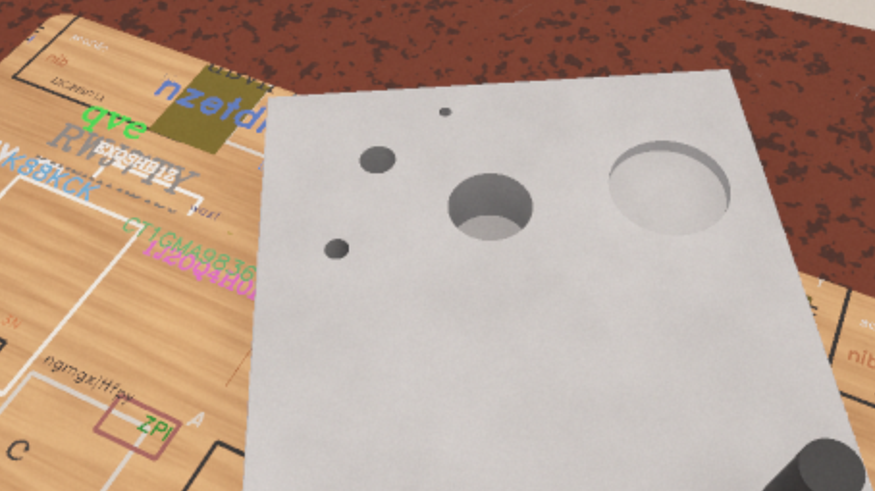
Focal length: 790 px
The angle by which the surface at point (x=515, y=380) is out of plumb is 90°.
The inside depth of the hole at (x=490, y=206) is 1 inch.
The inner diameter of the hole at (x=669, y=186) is 2 inches.
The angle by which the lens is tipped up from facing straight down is 36°.
